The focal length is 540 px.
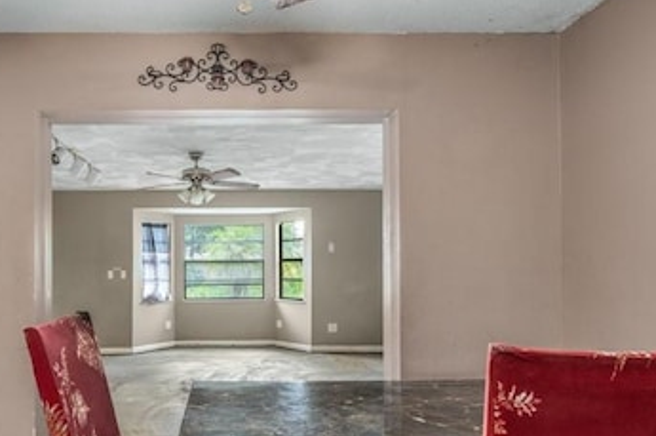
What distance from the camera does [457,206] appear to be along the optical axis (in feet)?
8.99

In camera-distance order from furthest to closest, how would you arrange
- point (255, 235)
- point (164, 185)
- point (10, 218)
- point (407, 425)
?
point (255, 235) → point (164, 185) → point (10, 218) → point (407, 425)

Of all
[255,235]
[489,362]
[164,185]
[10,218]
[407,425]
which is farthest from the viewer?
[255,235]

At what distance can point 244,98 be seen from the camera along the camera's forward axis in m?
2.61

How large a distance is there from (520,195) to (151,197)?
18.8 feet

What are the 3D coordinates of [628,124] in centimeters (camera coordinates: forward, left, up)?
(238, -115, 35)

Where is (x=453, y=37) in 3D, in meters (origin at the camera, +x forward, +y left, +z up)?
(2.81, -0.57, 0.85)

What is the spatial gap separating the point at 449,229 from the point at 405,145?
45 cm

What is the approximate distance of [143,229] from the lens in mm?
7436

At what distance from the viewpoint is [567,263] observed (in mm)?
2745

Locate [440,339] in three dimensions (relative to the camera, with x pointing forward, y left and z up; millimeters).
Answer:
(2673, -517, -591)

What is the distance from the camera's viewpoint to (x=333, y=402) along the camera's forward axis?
163 cm

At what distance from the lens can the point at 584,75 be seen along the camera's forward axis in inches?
105

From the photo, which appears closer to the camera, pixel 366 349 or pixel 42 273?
pixel 42 273

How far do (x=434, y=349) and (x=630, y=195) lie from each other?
1.02 m

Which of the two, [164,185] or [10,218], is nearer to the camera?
[10,218]

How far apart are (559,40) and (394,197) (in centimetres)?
107

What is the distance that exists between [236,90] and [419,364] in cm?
157

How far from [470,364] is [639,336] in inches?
27.6

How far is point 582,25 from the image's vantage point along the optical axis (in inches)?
107

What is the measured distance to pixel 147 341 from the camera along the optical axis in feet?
23.9

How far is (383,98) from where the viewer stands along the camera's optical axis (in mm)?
2732

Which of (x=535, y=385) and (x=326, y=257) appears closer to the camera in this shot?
(x=535, y=385)
